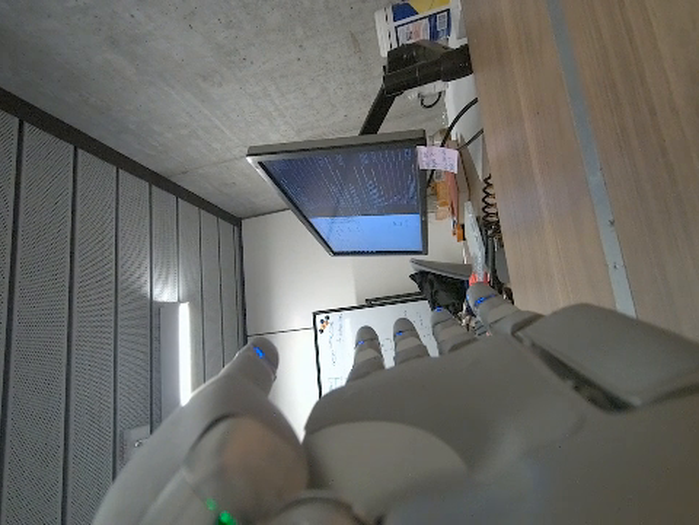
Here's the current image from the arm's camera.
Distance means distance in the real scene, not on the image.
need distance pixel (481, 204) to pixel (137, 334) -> approximately 5.6 feet
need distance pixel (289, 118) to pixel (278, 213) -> approximately 3.5 feet
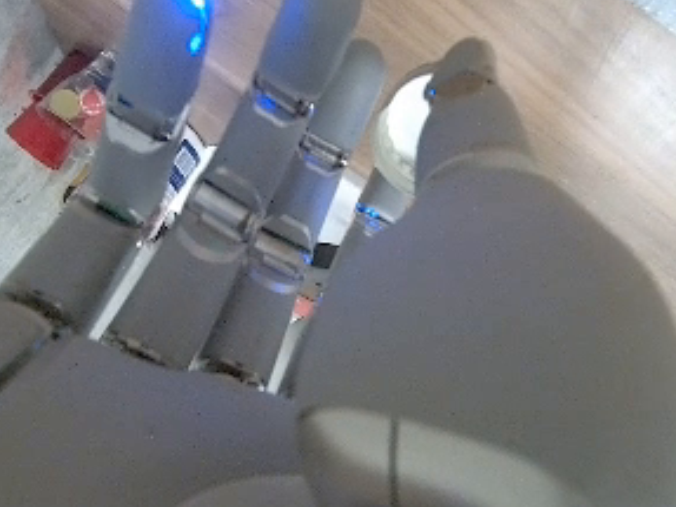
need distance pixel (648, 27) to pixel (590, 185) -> approximately 0.3 feet
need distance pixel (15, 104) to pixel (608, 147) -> approximately 2.4 feet
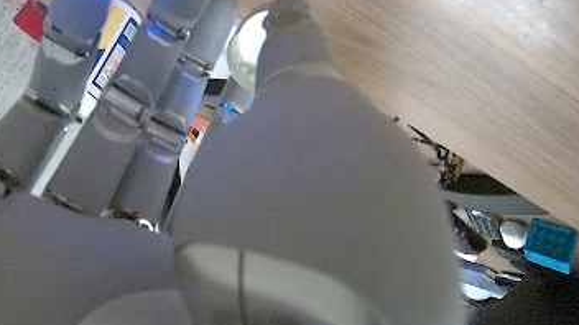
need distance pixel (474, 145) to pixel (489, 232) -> approximately 1.4 feet
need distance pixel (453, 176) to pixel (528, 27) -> approximately 1.3 feet
